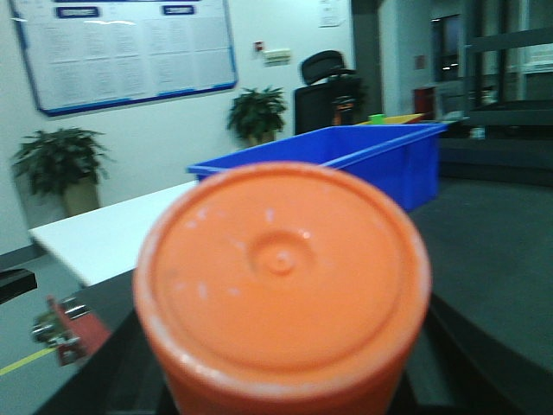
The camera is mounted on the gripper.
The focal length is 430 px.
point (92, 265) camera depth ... 0.933 metres
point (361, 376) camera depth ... 0.067 metres
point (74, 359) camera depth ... 0.614 metres
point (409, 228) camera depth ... 0.088 metres
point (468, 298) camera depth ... 0.595 metres
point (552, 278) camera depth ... 0.605 metres
